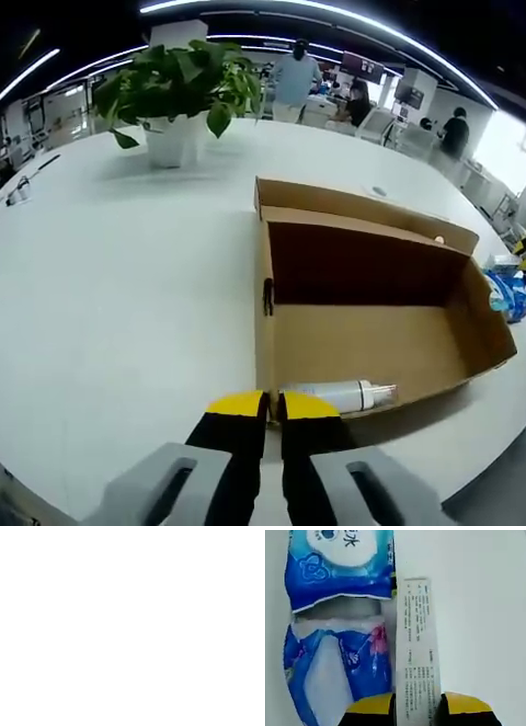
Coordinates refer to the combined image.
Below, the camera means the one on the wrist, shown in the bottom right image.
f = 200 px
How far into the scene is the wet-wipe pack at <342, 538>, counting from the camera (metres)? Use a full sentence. From the viewpoint of this photo, the wet-wipe pack at <342, 538> is 0.170 m away.
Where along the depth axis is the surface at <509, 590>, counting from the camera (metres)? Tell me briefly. The surface at <509, 590> is at a depth of 0.223 m.
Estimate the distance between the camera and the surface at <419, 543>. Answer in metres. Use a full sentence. The distance between the lens and the surface at <419, 543> is 0.222 m.
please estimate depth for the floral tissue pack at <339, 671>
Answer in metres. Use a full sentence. The camera is separated from the floral tissue pack at <339, 671> by 0.145 m.
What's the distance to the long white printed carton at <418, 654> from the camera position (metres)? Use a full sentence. From the viewpoint of this photo, the long white printed carton at <418, 654> is 0.128 m away.
